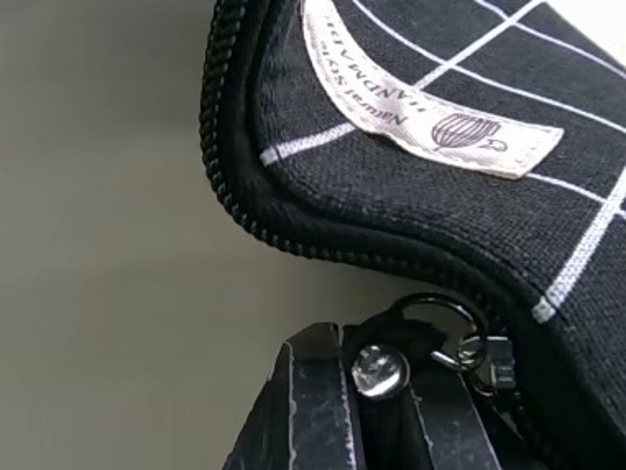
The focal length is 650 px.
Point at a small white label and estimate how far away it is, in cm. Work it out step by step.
Pixel: (436, 102)
Opposite edges: (306, 41), (531, 169)
Size in the image = sqrt((531 - 306)**2 + (169 - 41)**2) = 259 px
True size ~ 4.1 cm
Distance from the camera = focal length * true size / size in the image = 650 * 4.1 / 259 = 10.3 cm
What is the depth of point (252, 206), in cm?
8.6
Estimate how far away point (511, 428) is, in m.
0.072
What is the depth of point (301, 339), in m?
0.085
